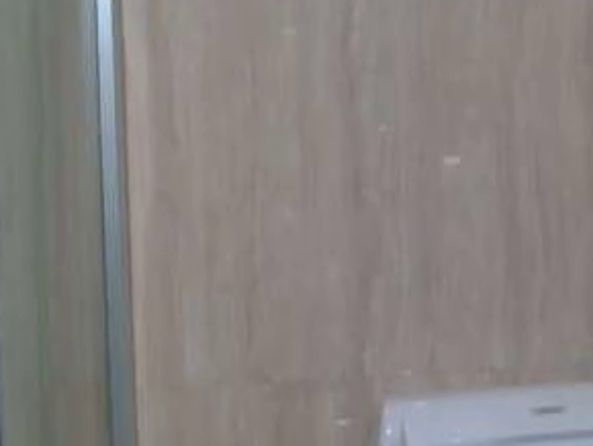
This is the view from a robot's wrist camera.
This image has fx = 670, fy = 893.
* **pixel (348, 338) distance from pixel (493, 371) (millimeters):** 243
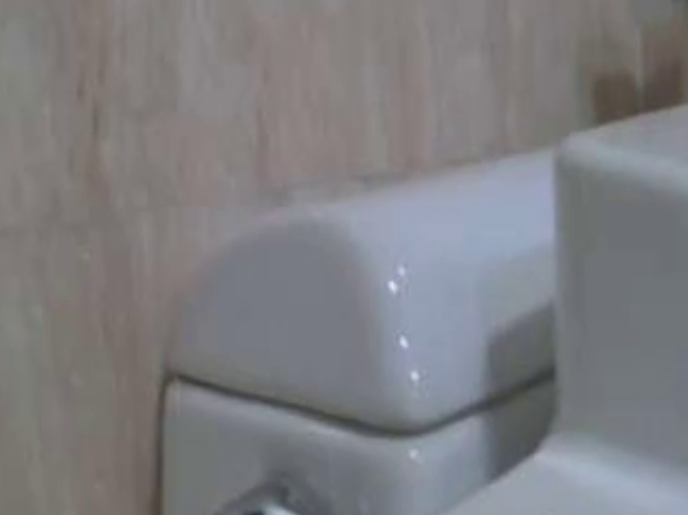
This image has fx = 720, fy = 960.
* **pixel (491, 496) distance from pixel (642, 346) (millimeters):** 56
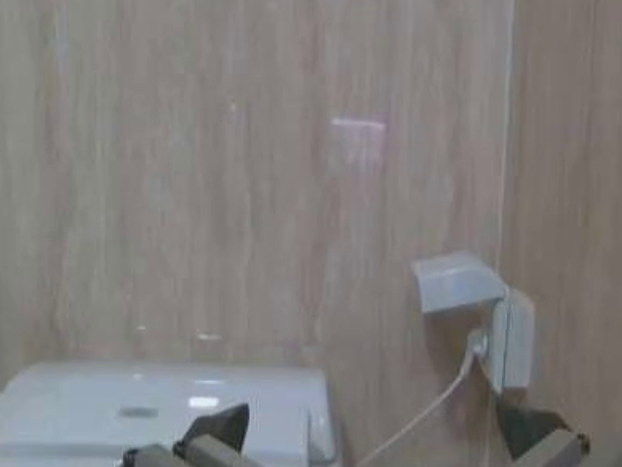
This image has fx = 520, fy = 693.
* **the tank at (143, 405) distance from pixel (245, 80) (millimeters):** 389
